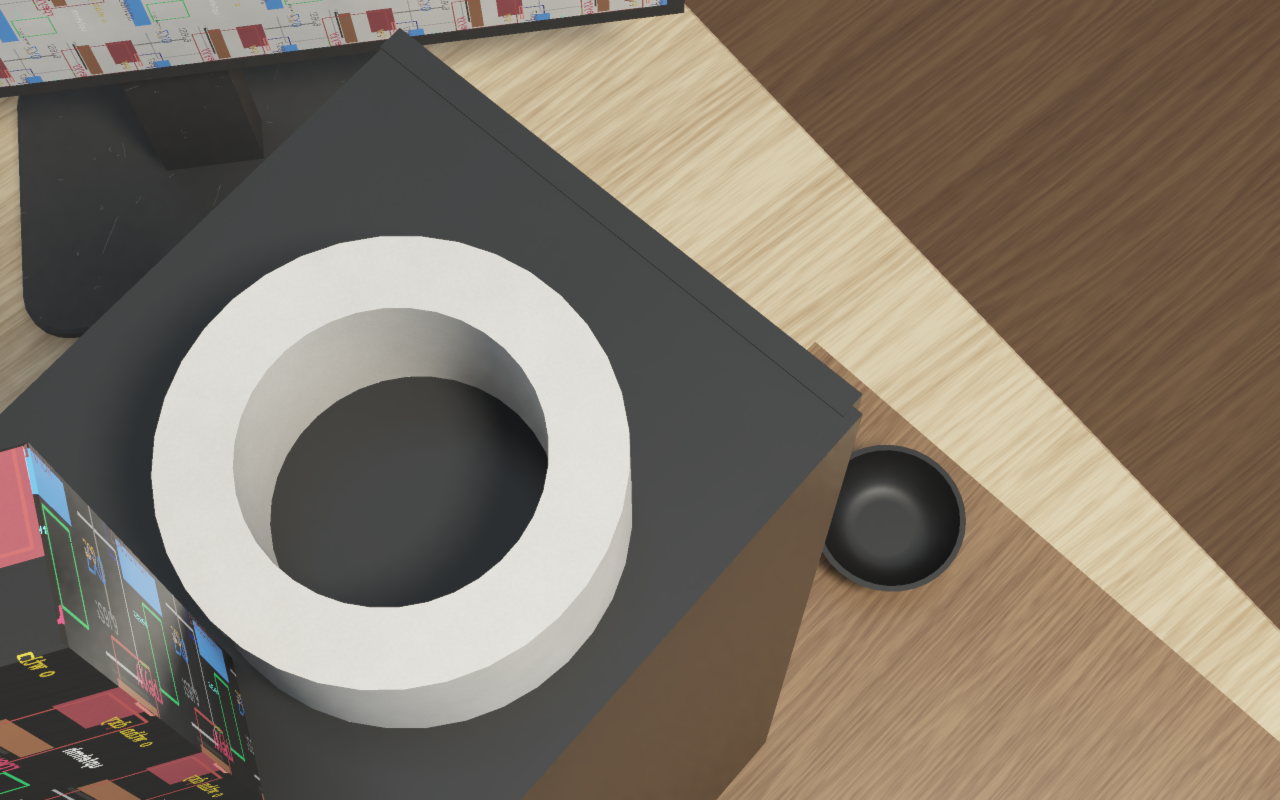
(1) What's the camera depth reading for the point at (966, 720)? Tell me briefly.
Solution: Close to 0.992 meters.
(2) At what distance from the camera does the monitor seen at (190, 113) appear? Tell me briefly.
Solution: Maybe 1.036 meters.
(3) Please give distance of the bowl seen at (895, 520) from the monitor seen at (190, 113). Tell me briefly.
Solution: Around 0.431 meters, point to point.
